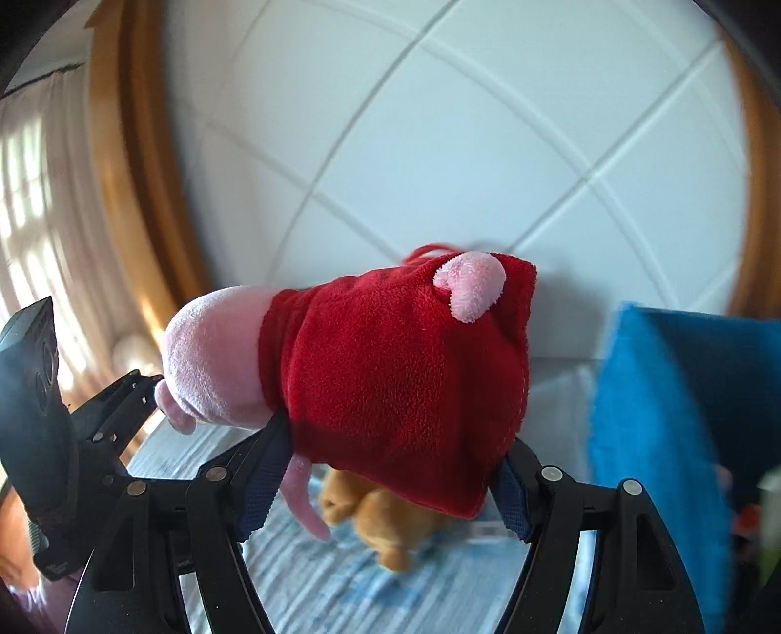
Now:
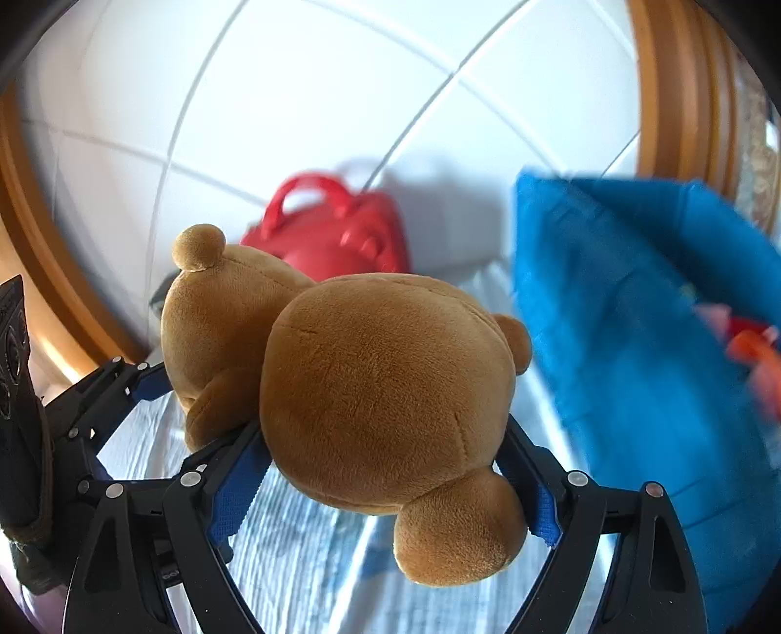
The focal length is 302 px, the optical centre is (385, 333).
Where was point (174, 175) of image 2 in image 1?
[315, 205]
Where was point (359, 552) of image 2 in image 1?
[381, 580]
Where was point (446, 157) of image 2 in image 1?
[567, 258]
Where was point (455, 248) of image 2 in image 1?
[554, 343]
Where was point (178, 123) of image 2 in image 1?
[330, 157]
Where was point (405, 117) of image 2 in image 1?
[538, 212]
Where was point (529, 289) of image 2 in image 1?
[603, 408]
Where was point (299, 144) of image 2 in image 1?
[440, 213]
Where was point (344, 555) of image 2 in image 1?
[366, 578]
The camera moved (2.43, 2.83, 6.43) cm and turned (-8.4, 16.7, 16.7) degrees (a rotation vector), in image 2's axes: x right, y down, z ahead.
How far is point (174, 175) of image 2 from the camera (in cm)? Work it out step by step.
Match in image 1: (315, 205)
Lens distortion: too large to triangulate
Depth ≈ 45.2 cm
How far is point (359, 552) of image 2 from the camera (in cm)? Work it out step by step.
Match in image 1: (381, 580)
Lens distortion: too large to triangulate
Depth ≈ 31.1 cm
